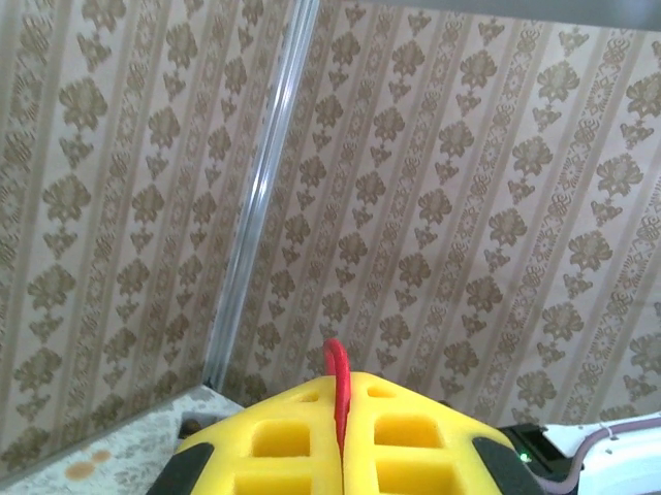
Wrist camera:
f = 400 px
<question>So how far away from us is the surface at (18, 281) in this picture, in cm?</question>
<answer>54.3 centimeters</answer>
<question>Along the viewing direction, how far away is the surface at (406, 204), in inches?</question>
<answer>32.4 inches</answer>
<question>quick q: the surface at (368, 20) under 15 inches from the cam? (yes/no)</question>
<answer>no</answer>
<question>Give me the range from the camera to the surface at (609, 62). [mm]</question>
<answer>674 millimeters</answer>
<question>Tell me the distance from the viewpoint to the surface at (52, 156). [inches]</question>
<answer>20.9 inches</answer>
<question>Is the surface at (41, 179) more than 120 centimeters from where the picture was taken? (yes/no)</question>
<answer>no</answer>
